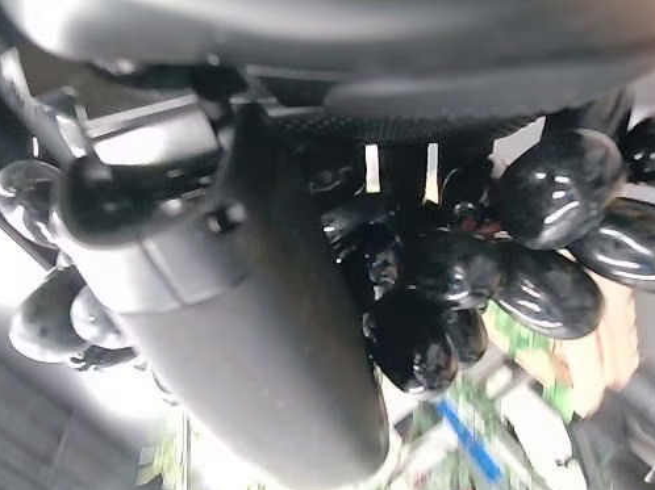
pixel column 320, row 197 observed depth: 0.120 m
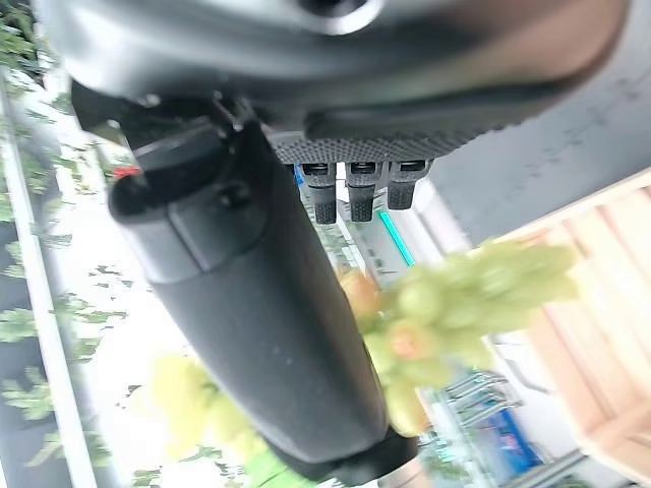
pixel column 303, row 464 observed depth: 0.162 m
